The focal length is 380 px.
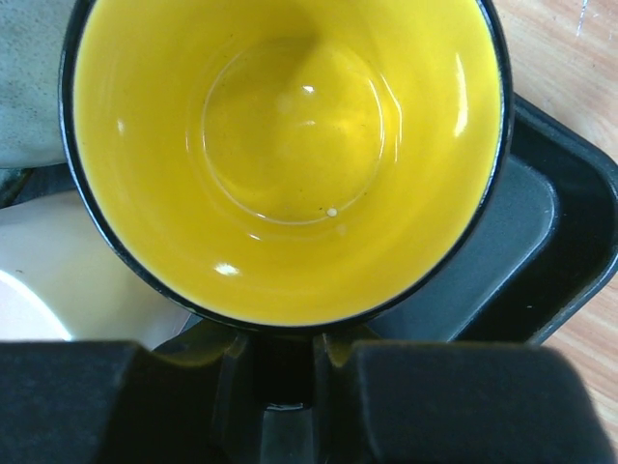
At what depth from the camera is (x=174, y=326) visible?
0.15 meters

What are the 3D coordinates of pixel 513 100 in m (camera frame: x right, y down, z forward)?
(0.044, -0.027, 0.079)

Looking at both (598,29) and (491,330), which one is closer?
(598,29)

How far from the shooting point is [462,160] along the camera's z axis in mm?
88

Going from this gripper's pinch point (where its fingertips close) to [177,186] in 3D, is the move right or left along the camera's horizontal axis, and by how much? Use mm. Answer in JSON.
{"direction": "left", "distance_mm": 30}

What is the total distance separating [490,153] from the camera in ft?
0.27

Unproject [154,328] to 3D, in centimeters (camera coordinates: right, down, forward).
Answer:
(-5.6, 3.6, 13.6)

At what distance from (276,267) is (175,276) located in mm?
29

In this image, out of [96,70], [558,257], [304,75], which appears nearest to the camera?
[96,70]

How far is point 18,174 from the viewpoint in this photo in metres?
0.16

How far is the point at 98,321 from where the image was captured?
0.11m

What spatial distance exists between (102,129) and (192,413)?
2.69 inches

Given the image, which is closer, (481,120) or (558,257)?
(481,120)

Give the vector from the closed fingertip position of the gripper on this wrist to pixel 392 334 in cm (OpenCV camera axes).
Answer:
(5.0, 3.3, 3.9)

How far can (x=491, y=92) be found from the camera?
0.08 meters

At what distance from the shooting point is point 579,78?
0.14 meters

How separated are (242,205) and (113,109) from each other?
0.05 metres

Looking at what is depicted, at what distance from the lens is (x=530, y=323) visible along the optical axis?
15.4cm

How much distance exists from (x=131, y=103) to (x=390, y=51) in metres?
0.07

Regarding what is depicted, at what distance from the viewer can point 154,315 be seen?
0.14m

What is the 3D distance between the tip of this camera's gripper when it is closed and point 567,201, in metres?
0.12

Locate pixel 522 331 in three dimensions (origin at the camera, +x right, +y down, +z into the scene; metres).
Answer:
(0.090, 0.042, 0.155)

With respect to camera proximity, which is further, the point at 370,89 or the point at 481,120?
the point at 370,89

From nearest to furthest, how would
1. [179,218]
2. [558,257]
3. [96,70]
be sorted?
[96,70] → [179,218] → [558,257]

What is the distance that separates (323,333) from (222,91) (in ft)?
0.27

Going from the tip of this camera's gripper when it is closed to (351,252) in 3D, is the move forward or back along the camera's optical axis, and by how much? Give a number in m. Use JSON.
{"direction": "back", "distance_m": 0.045}
